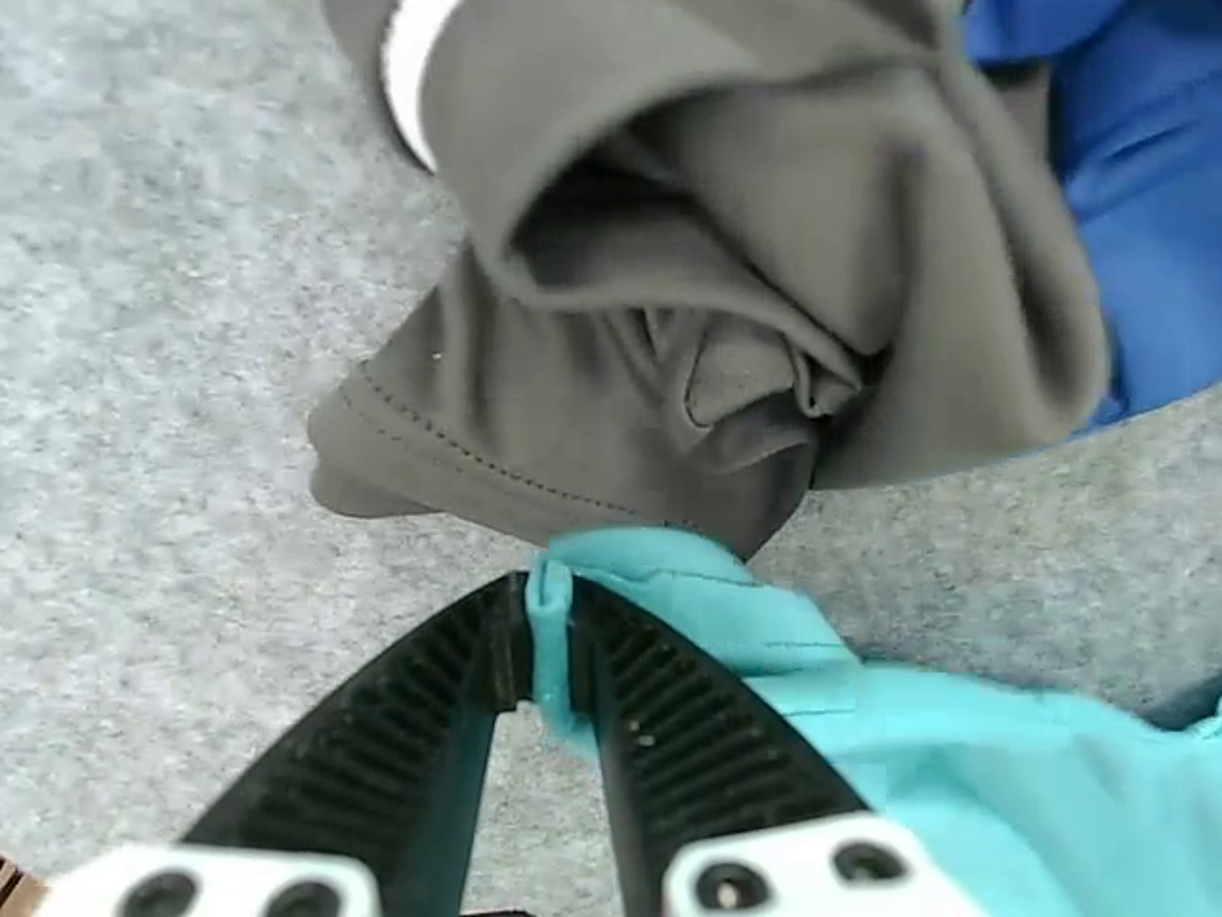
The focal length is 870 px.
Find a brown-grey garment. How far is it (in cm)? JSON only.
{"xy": [617, 362], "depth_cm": 15.4}
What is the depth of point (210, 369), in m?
0.160
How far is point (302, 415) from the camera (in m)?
0.165
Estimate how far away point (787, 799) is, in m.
0.084
